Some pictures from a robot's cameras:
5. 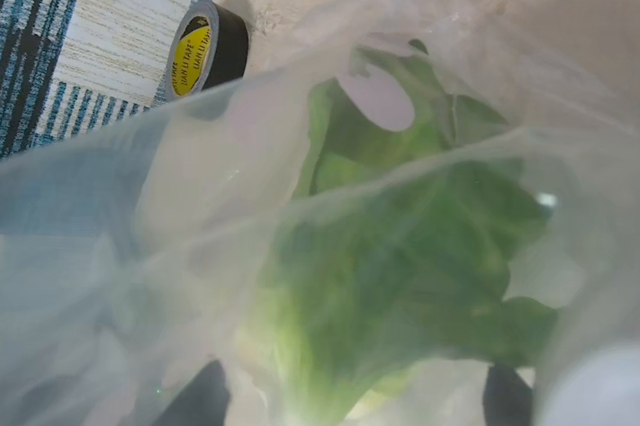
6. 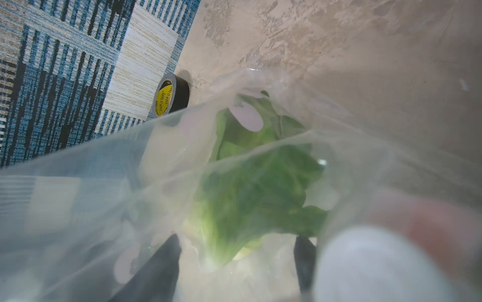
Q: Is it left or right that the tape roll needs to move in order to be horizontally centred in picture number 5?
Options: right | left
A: right
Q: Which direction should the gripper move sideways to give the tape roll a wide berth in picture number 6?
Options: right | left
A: right
